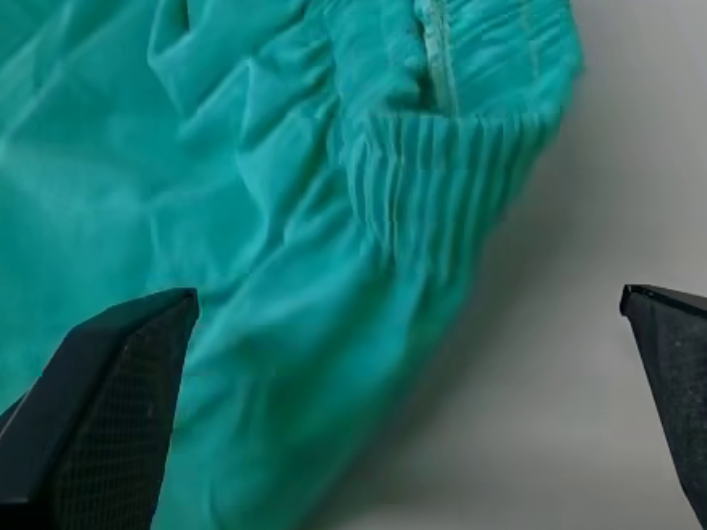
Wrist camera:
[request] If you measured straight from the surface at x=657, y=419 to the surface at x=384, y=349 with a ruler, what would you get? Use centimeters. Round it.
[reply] 4
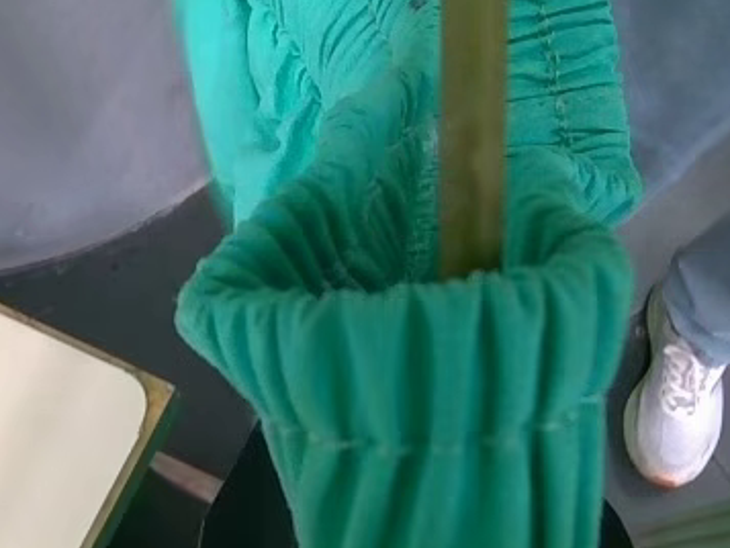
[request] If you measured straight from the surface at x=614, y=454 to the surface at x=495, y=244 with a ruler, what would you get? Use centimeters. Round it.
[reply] 110
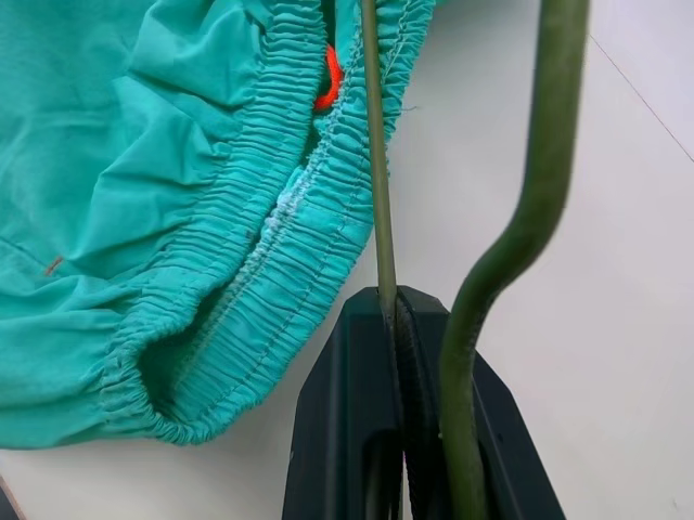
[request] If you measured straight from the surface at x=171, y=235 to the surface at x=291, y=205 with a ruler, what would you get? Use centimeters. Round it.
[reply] 3
